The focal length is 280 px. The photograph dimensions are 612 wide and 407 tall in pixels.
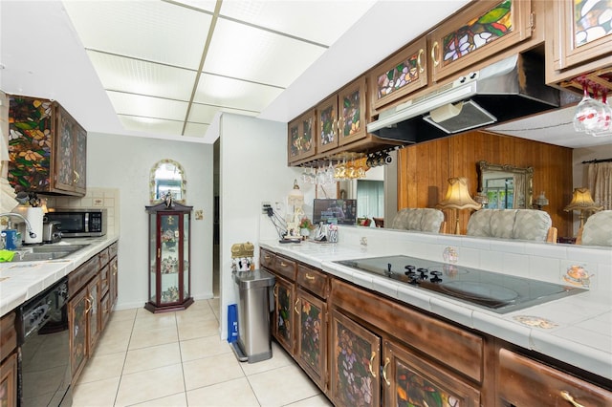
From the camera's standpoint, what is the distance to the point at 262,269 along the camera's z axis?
2.90m

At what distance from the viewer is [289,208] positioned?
10.5 feet

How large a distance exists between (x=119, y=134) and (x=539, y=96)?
167 inches

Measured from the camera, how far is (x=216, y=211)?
16.8 feet

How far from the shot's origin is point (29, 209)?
2379 millimetres

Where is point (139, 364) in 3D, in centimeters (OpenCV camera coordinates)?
(-139, 134, 237)

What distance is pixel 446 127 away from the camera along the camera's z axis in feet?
5.79

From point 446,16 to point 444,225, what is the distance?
4.58 ft

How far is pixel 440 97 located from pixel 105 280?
130 inches

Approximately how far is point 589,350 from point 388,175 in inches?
74.7

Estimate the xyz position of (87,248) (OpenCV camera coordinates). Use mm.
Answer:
(-1810, 376, 2359)

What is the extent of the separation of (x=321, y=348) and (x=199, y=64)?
6.82 ft

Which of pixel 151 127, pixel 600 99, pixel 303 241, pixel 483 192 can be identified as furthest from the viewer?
pixel 151 127

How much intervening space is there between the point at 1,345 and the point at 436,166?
8.83 ft

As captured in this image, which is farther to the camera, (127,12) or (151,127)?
(151,127)

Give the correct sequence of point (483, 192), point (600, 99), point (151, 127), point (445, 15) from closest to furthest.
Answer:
1. point (600, 99)
2. point (445, 15)
3. point (483, 192)
4. point (151, 127)

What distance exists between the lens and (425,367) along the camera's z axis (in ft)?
3.64

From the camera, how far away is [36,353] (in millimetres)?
1385

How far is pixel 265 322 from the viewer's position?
243cm

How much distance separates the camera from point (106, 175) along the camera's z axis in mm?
3650

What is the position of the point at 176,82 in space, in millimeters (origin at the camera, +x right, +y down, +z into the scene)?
(-1018, -950, 2238)

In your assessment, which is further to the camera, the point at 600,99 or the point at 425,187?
the point at 425,187

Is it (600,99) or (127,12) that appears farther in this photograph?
(127,12)
